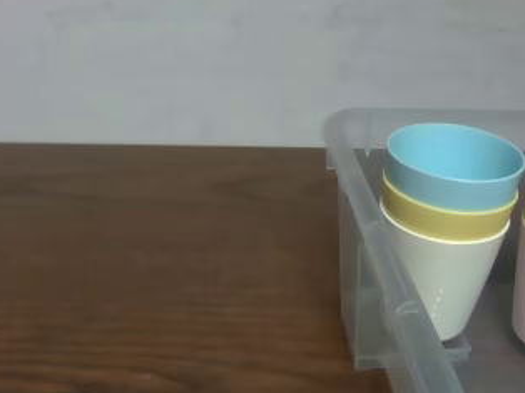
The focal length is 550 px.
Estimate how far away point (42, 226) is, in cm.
44.7
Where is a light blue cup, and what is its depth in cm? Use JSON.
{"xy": [465, 183], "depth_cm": 27.1}
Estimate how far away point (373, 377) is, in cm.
33.0
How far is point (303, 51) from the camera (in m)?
0.560
